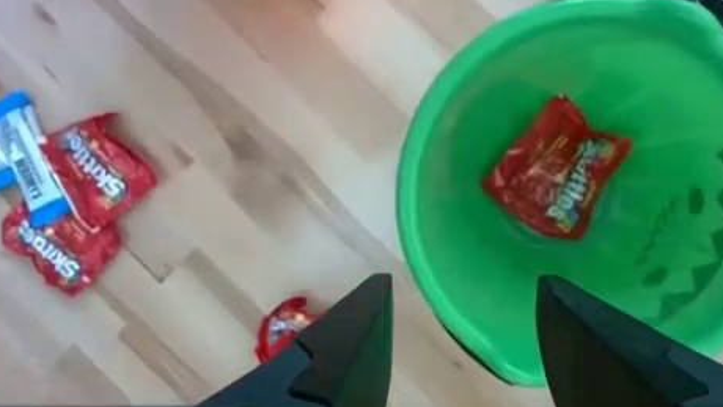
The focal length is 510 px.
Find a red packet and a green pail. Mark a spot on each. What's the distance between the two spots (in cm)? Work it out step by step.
Red packet: pixel (554, 168), depth ≈ 32.7 cm
Green pail: pixel (715, 142), depth ≈ 24.5 cm
Gap in the image plane ≈ 5.8 cm
Depth gap = 32.7 - 24.5 = 8.2 cm
Total distance = √(gap in the image plane² + depth gap²) = √(5.8² + 8.2²) = 10.0 cm
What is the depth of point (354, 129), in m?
0.359
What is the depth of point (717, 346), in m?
0.216
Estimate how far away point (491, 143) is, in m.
0.336
